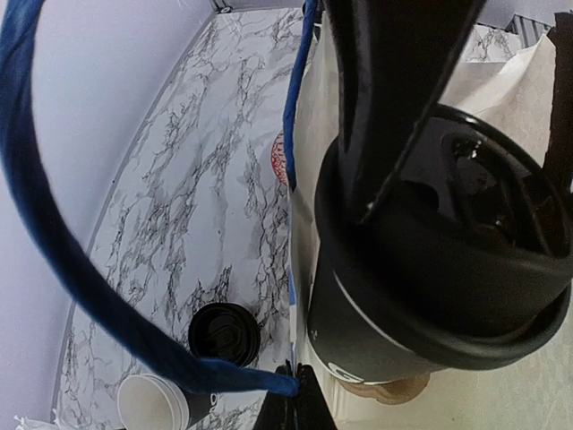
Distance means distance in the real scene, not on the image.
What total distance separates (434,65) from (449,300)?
0.046 metres

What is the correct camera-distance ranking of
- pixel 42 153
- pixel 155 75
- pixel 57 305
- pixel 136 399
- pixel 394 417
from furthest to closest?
1. pixel 155 75
2. pixel 57 305
3. pixel 42 153
4. pixel 394 417
5. pixel 136 399

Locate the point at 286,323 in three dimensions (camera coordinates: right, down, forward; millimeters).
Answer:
(-8, 132, 375)

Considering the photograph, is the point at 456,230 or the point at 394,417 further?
the point at 394,417

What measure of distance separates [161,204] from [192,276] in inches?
5.73

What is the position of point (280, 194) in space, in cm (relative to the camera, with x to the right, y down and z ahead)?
(-1.6, -3.7, 42.9)

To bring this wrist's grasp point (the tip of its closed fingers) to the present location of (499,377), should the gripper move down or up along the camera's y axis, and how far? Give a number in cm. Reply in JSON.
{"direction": "down", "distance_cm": 14.0}

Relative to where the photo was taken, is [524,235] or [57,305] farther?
[57,305]

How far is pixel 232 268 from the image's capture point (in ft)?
1.372

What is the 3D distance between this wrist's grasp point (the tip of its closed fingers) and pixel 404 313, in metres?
0.054

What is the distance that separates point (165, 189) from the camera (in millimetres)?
497

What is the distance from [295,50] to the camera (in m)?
0.511

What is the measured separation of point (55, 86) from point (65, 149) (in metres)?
0.118

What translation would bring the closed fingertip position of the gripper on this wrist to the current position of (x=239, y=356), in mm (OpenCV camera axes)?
(-65, 113, 249)

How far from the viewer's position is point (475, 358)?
5.5 cm

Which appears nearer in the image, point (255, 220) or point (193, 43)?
point (255, 220)

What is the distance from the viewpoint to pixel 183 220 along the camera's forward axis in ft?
1.529

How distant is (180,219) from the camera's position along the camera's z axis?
46.8cm

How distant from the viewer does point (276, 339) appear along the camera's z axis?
373mm

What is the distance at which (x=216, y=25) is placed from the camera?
24.22 inches

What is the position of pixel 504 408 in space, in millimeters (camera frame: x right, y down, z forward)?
(267, 235, 264)

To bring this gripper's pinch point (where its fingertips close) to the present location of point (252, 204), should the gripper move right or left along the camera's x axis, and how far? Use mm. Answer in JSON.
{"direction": "left", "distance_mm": 58}

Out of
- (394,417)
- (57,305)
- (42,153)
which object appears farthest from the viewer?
(57,305)

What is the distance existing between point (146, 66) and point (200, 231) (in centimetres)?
41.0

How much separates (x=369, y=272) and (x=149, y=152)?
577 millimetres

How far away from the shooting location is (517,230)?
0.063 meters

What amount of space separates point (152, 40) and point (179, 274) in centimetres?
50.9
